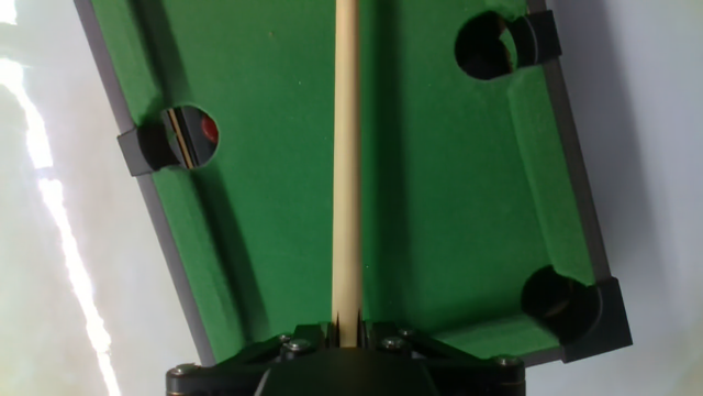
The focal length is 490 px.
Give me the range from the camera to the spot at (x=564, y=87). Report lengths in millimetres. Roughly 254 mm.
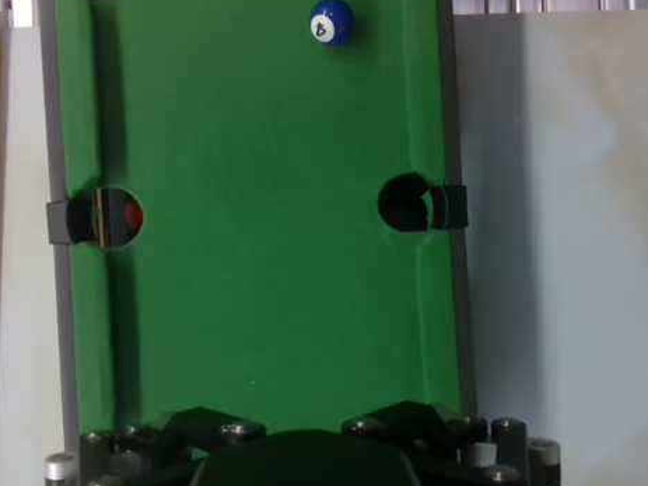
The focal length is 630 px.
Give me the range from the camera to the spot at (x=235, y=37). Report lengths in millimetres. Roughly 365 mm.
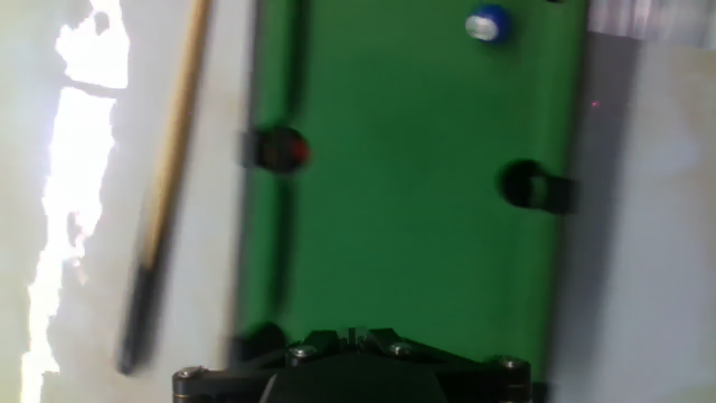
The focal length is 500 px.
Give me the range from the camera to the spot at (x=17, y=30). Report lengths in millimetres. Roughly 416 mm.
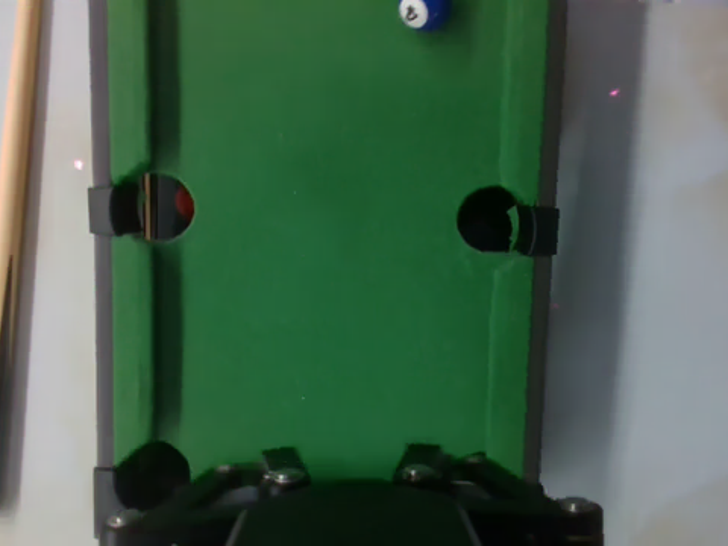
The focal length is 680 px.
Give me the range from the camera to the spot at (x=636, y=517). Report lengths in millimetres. Roughly 437 mm.
